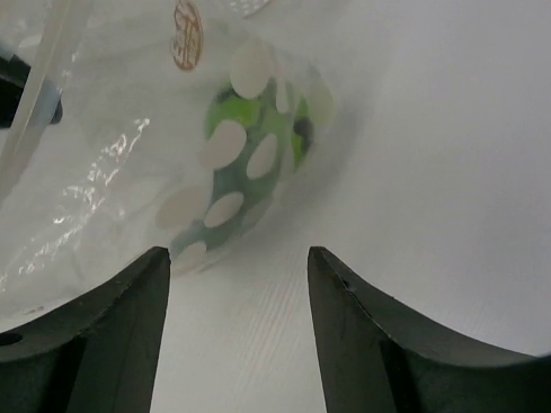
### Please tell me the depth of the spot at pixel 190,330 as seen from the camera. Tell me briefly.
From the lens, the spot at pixel 190,330 is about 0.400 meters away.

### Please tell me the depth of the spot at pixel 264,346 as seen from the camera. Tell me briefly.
From the lens, the spot at pixel 264,346 is about 0.385 meters away.

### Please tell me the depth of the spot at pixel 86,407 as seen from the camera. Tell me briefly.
From the lens, the spot at pixel 86,407 is about 0.070 meters away.

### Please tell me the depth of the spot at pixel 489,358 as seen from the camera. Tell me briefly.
From the lens, the spot at pixel 489,358 is about 0.066 meters away.

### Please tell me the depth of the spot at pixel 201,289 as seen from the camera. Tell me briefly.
From the lens, the spot at pixel 201,289 is about 0.404 meters away.

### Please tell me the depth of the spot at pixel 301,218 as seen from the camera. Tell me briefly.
From the lens, the spot at pixel 301,218 is about 0.397 meters away.

